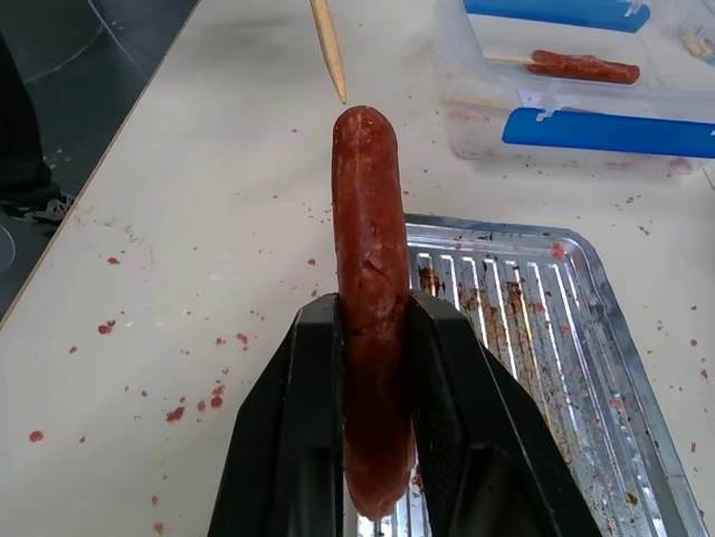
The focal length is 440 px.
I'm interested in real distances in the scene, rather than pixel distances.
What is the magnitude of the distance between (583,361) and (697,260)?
120 mm

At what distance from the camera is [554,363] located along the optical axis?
213mm

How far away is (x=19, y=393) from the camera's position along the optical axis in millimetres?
179

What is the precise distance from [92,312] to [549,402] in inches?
8.42

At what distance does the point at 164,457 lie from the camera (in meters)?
0.174

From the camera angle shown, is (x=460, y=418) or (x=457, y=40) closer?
(x=460, y=418)

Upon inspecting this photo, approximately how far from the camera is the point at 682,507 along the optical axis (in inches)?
7.10

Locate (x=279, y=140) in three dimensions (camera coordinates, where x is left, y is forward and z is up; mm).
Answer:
(45, 277, 80)

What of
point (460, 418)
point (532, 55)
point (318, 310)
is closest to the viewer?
point (460, 418)

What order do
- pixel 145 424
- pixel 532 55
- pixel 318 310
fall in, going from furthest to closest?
1. pixel 532 55
2. pixel 145 424
3. pixel 318 310

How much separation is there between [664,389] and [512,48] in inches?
11.19

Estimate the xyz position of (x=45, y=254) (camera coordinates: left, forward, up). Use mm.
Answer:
(149, 214, 6)

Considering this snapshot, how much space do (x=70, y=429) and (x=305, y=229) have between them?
13.9 cm

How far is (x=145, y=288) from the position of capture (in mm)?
211

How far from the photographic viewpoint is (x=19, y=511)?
0.521 ft

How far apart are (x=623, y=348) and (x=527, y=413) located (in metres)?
0.188

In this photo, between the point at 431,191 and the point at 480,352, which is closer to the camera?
the point at 480,352

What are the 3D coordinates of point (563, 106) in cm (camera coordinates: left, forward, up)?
(-12.1, 24.9, 9.1)

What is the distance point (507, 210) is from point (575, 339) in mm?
87

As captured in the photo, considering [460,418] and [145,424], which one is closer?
[460,418]

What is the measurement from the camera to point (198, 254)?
0.739ft

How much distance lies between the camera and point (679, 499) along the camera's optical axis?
0.597 ft

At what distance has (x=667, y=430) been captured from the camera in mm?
196
